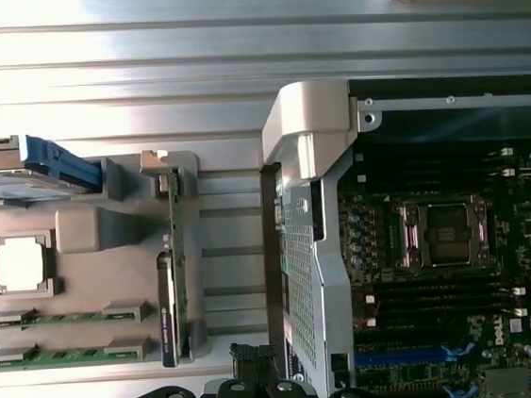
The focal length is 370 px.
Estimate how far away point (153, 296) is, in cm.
36.7
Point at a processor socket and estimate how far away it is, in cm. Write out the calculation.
Position in the image: (445, 233)
Edges: (403, 235), (486, 229)
Size in pixels = √((486 − 403)² + (235 − 229)²) = 83 px
Real size ≈ 8.5 cm
Depth = focal length × real size ÷ size in pixels = 370 × 8.5 ÷ 83 = 37.9 cm
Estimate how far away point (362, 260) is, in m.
0.36
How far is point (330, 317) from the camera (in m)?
0.21
